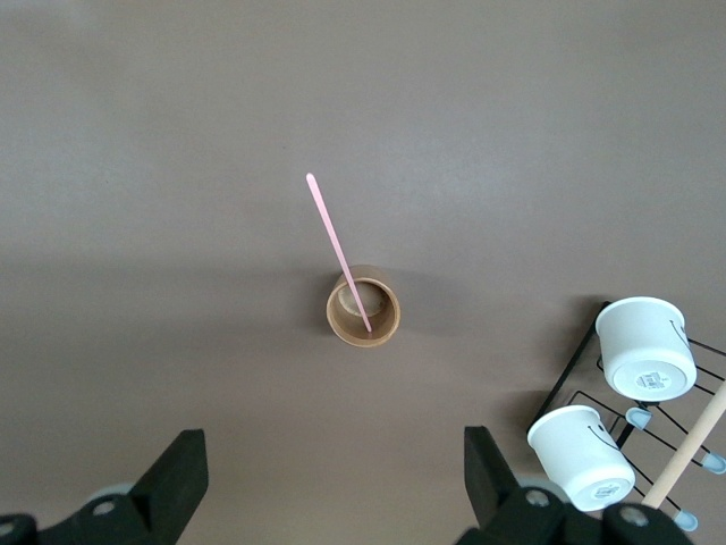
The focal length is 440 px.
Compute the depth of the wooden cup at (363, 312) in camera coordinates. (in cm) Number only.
58

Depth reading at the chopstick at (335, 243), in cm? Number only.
60

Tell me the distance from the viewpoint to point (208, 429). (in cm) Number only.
64

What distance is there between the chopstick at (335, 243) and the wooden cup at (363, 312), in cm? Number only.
10

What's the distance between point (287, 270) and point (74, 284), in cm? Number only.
30

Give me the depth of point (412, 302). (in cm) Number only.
61

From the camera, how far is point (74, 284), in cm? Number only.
61

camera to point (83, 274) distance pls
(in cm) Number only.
61

